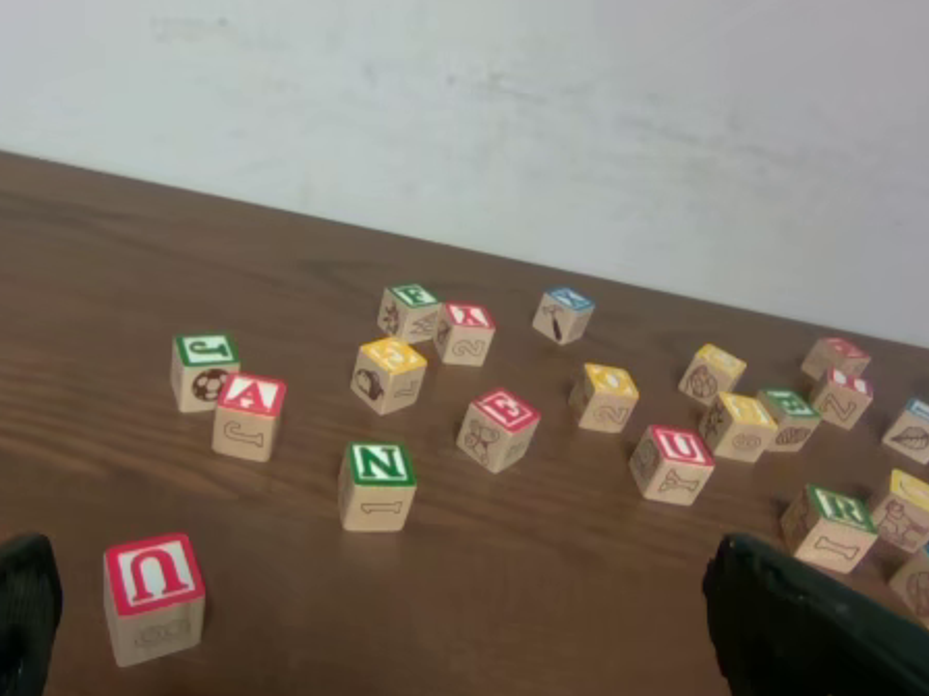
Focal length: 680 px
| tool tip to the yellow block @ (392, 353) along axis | 28 cm |
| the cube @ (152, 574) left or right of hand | left |
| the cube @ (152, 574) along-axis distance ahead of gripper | 11 cm |
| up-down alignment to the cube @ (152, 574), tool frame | 11 cm down |
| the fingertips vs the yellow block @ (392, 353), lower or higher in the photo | lower |
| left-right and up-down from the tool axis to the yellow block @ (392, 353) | 1 cm right, 11 cm down |
